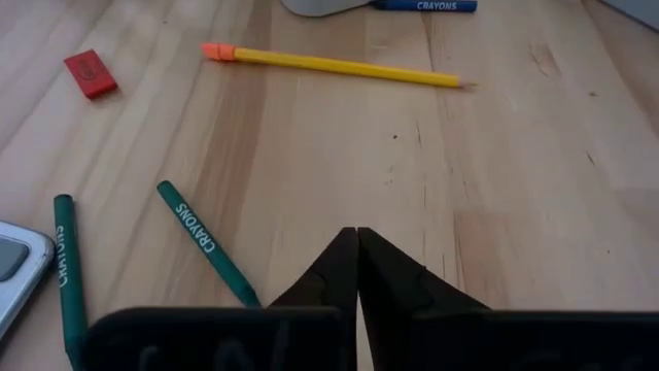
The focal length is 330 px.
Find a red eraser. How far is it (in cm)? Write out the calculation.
Position in the image: (91, 74)
Edges: (77, 82), (104, 65)
Span in pixels = √((104 − 77)² + (82 − 65)²) = 32 px
Physical span ≈ 2.0 cm
Depth = focal length × physical span ÷ span in pixels = 330 × 2.0 ÷ 32 = 20.6 cm
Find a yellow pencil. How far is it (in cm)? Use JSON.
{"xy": [340, 67], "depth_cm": 22.6}
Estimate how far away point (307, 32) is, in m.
0.254
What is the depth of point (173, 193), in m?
0.173
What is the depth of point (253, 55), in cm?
22.9
